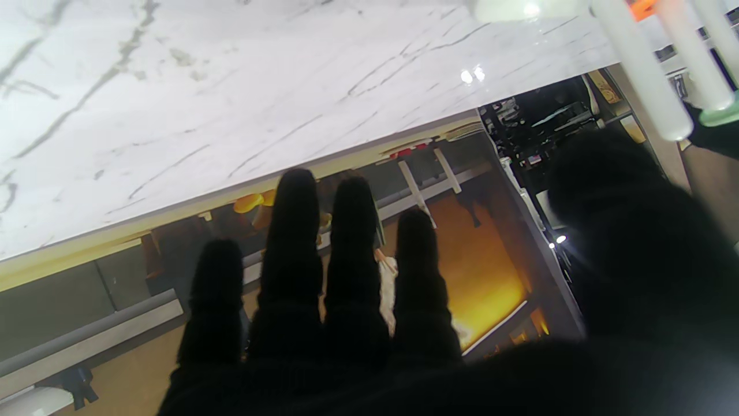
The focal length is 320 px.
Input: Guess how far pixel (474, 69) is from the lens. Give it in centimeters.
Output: 31.0 cm
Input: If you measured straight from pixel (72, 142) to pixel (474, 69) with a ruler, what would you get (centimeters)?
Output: 32.0 cm
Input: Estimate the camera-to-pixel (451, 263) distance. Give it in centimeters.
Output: 75.8 cm
